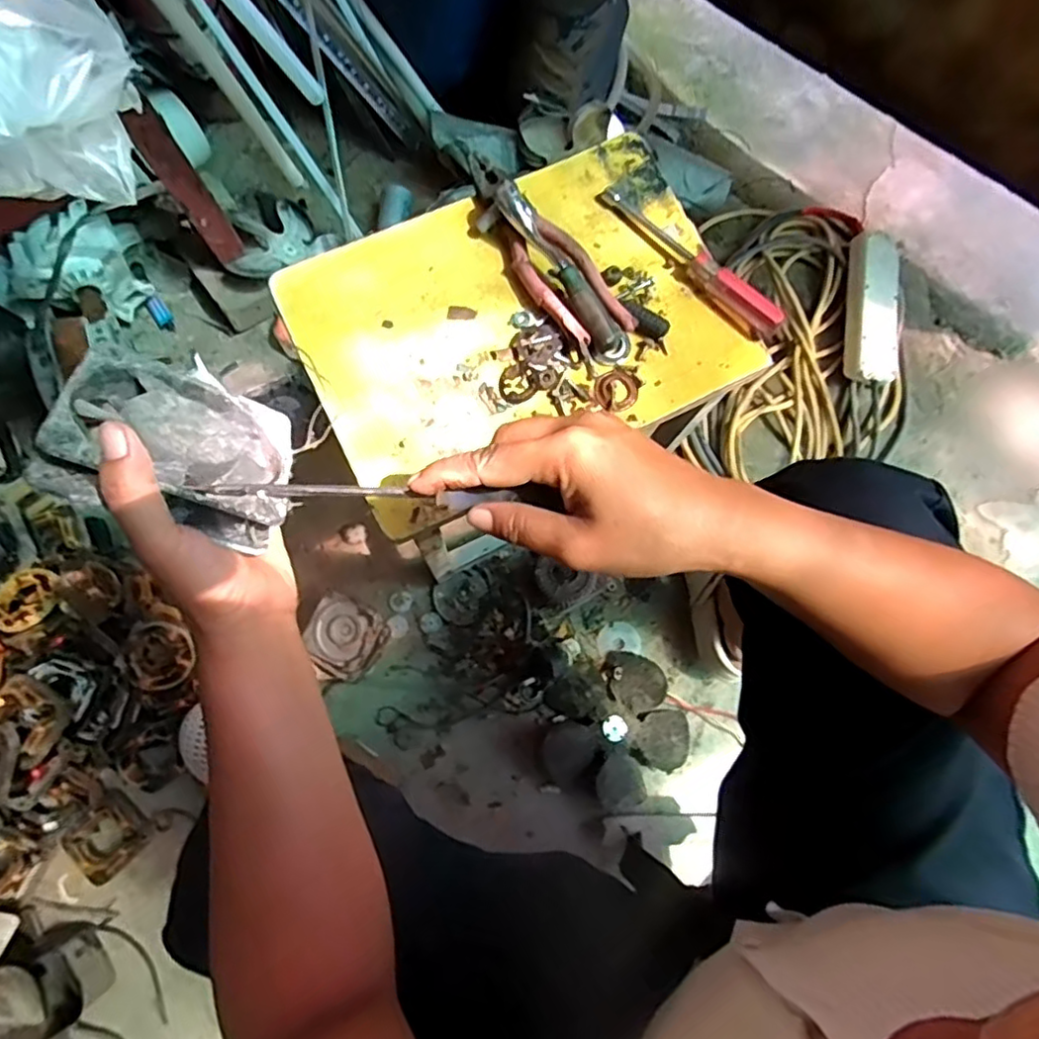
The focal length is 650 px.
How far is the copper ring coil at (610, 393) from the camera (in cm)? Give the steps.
Endpoints: (592, 390), (639, 390)
True size: about 3.6 cm
Size in the image = 639 - 592 = 47 px
Distance = focal length * true size / size in the image = 650 * 3.6 / 47 = 49.8 cm
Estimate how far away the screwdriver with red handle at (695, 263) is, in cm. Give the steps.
Endpoints: (600, 195), (779, 331)
True size: about 17.9 cm
Size in the image = sqrt((779 - 600)^2 + (331 - 195)^2) = 225 px
Distance = focal length * true size / size in the image = 650 * 17.9 / 225 = 51.7 cm
